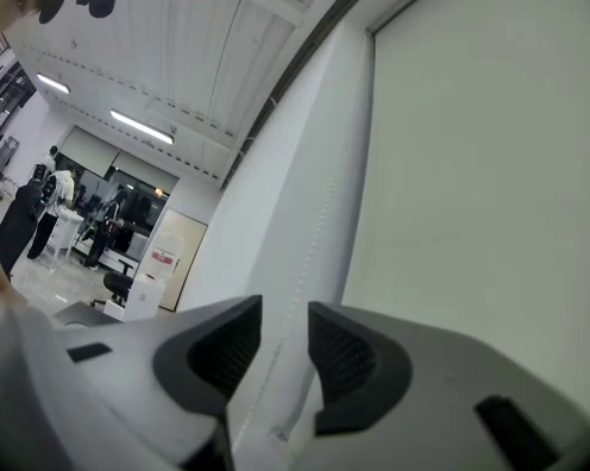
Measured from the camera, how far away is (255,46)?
35.57 inches

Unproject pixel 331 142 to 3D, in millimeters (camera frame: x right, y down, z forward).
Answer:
(65, -161, 282)

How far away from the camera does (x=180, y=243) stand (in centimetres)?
145.1

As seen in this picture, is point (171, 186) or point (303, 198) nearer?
point (303, 198)

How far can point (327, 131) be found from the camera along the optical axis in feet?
0.92

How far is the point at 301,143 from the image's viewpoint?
248 mm

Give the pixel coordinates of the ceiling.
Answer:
(217, 1)

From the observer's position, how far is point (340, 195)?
0.939 ft

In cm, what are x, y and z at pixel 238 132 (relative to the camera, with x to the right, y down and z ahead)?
(-73.2, -131.8, 200.6)

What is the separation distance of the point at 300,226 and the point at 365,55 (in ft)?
2.30

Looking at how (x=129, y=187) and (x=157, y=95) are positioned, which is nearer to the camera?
(x=157, y=95)

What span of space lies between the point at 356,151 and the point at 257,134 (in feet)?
6.10

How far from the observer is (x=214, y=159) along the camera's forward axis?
286.1cm

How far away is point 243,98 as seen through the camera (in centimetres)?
144.3

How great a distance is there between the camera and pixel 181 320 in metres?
0.07

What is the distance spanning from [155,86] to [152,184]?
2385 millimetres

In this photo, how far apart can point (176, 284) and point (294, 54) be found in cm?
371.2

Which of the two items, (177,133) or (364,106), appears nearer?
(364,106)
